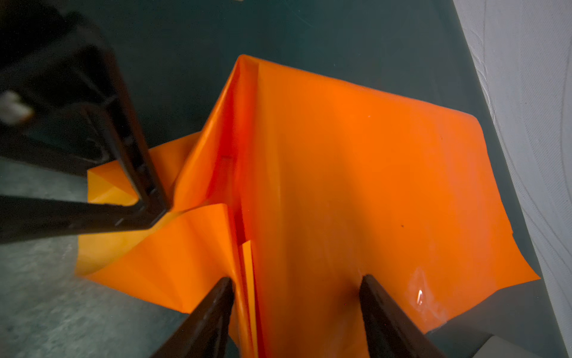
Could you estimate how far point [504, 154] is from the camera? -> It's roughly 39.1 cm from the lens.
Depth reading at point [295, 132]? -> Approximately 10.3 cm.
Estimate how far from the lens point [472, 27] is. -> Around 38.3 cm.
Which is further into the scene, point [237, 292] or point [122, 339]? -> The farther one is point [122, 339].
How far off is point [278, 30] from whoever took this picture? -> Somewhere near 20.2 cm.
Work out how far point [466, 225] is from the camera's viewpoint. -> The camera is 15.7 cm from point [466, 225].
